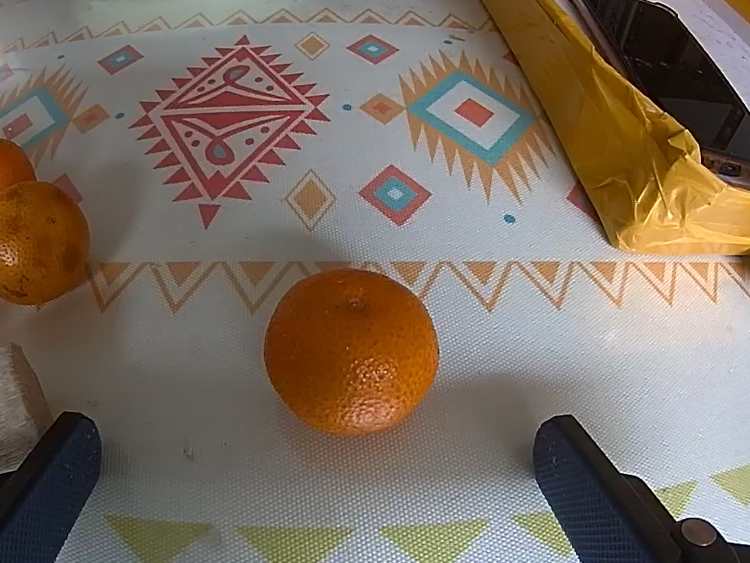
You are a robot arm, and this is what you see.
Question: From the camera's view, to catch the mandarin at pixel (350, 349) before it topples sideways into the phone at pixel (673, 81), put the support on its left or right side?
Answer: right

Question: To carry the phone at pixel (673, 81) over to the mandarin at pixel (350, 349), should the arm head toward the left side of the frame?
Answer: yes

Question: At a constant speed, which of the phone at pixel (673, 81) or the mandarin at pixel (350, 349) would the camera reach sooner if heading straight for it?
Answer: the mandarin

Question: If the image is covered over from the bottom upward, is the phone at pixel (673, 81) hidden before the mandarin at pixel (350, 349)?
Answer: no

